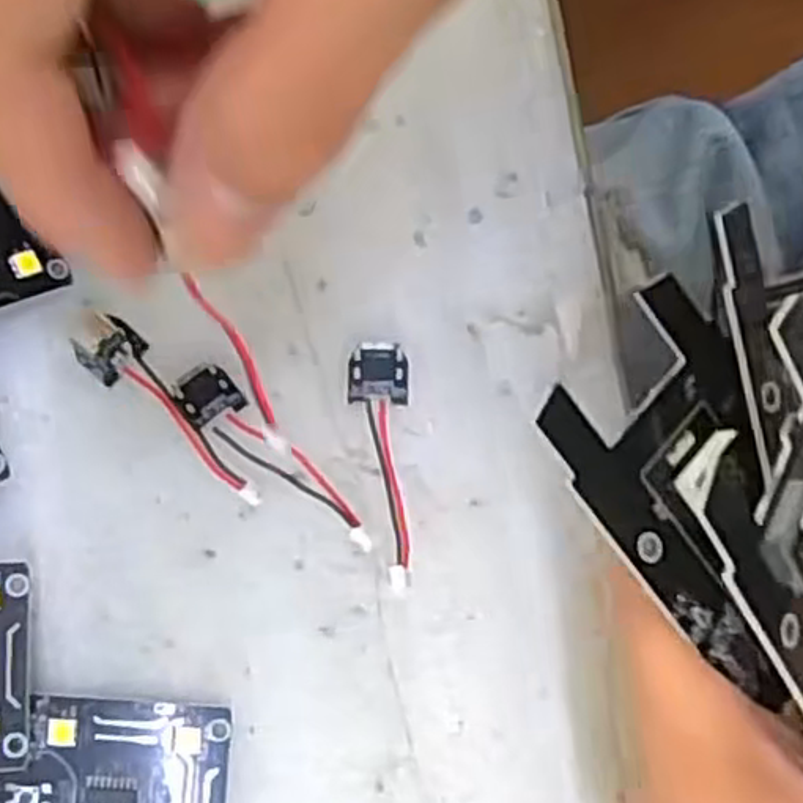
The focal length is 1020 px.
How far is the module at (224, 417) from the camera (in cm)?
20.7
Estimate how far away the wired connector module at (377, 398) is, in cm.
20.8
